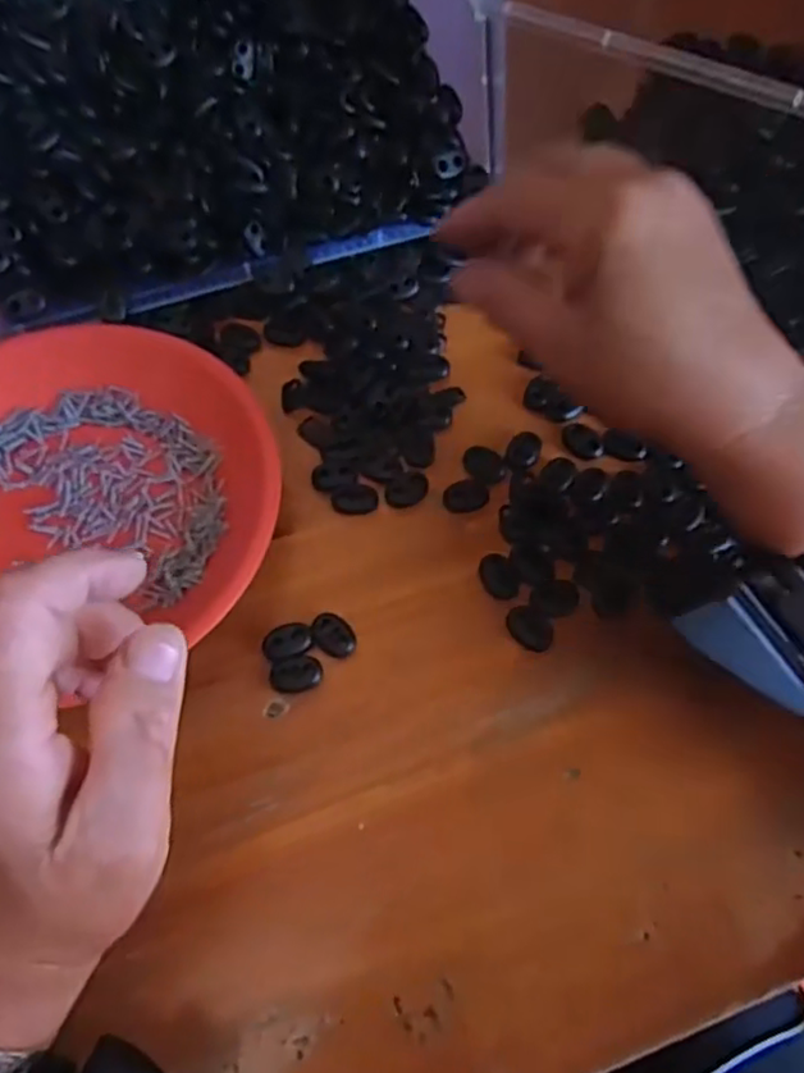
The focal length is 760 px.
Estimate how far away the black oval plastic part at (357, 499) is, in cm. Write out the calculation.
Opposite edges: (330, 500), (379, 500)
Actual span ≈ 2.3 cm
Span in the image = 379 - 330 = 49 px
Depth = focal length · actual span / span in the image = 760 · 2.3 / 49 = 35.7 cm
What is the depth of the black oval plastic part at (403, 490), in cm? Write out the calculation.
Opposite edges: (384, 490), (428, 490)
Actual span ≈ 2.1 cm
Span in the image = 428 - 384 = 44 px
Depth = focal length · actual span / span in the image = 760 · 2.1 / 44 = 36.3 cm
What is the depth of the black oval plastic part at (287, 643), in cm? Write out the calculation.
Opposite edges: (261, 649), (311, 635)
Actual span ≈ 2.2 cm
Span in the image = √((311 - 261)² + (649 - 635)²) = 52 px
Depth = focal length · actual span / span in the image = 760 · 2.2 / 52 = 32.2 cm
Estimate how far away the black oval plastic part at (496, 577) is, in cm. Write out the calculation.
Opposite edges: (499, 553), (499, 601)
Actual span ≈ 2.2 cm
Span in the image = 601 - 553 = 48 px
Depth = focal length · actual span / span in the image = 760 · 2.2 / 48 = 34.8 cm
